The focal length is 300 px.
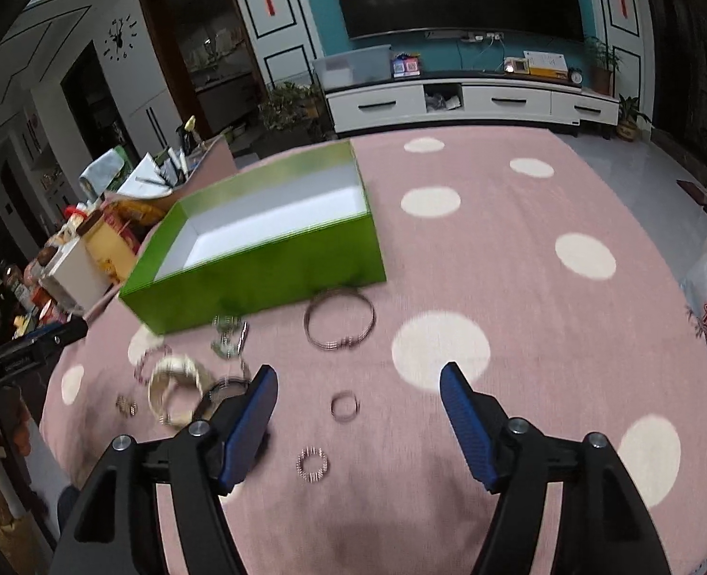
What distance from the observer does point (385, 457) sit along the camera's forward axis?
16.1cm

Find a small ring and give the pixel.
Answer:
(345, 406)

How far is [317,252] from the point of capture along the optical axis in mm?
232

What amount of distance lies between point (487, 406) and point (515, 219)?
27.0cm

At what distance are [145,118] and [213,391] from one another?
10.355 feet

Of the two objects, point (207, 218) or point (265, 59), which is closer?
point (207, 218)

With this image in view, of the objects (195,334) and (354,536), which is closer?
(354,536)

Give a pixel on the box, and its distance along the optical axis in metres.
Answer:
(268, 279), 0.246 metres

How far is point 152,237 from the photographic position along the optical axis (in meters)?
0.314

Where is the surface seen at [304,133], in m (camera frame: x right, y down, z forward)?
(-0.305, -0.938, 1.615)

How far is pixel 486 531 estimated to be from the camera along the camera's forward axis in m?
0.112

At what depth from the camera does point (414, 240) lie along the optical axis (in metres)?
0.297

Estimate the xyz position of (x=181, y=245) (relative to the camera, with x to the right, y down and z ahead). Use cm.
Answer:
(-25.2, -6.2, 37.8)

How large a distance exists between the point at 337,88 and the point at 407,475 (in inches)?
76.23

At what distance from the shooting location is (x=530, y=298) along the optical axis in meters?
0.214

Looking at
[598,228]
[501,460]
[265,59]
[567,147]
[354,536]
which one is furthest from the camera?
[265,59]

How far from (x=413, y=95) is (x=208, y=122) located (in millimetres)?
2068

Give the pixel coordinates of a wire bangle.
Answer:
(340, 324)

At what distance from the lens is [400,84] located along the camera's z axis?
1.439m

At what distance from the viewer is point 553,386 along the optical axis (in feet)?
0.524
